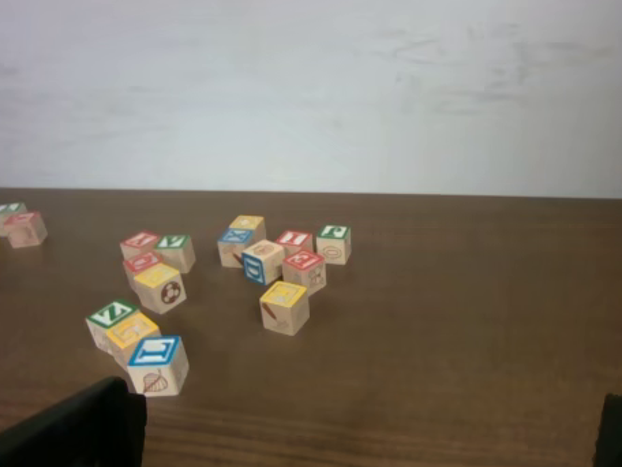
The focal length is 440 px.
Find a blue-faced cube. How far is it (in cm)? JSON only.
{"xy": [157, 368], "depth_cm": 30.3}
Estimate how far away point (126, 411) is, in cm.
8.6
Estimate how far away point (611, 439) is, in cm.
8.9
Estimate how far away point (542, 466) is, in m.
0.262
